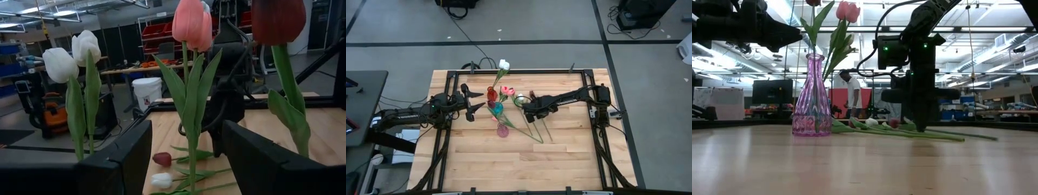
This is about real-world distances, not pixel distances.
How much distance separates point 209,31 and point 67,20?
5.94m

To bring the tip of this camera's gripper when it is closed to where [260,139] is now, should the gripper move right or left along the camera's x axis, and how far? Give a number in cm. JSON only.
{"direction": "right", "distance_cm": 2.8}

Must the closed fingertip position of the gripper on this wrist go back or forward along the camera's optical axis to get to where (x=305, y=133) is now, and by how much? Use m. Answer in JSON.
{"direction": "forward", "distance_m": 0.029}

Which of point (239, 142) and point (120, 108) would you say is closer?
point (239, 142)

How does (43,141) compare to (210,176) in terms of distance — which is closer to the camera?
(210,176)

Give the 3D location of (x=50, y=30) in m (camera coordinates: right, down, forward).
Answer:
(-3.421, -1.893, 4.792)

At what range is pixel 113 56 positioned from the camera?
166.99 inches

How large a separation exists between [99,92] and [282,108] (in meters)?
0.20

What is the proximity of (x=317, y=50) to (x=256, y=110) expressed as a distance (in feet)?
18.11

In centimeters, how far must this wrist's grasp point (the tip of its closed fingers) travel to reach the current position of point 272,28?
8.2

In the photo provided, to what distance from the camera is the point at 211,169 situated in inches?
16.27

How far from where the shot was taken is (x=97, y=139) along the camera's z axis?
92.36 inches

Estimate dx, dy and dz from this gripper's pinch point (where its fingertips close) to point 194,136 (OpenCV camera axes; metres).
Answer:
(0.013, 0.023, 0.089)

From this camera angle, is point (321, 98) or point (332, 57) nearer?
point (332, 57)

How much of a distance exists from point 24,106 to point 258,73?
4390mm

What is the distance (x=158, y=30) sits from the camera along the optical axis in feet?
12.64

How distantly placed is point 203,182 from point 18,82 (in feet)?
13.68

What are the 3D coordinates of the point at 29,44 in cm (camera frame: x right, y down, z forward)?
(-383.2, -143.4, 456.9)

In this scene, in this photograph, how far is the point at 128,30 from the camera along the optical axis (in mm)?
4241

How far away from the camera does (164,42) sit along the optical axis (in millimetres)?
3804

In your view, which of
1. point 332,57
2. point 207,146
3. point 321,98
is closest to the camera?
point 207,146

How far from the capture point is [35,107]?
262.5 cm

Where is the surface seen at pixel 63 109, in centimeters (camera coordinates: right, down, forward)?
(-159.5, 15.3, 251.8)

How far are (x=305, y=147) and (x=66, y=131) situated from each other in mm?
3085

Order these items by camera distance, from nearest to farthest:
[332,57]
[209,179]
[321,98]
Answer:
[209,179] → [332,57] → [321,98]

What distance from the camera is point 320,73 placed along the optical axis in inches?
150.76

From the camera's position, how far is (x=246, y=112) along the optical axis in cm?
66.9
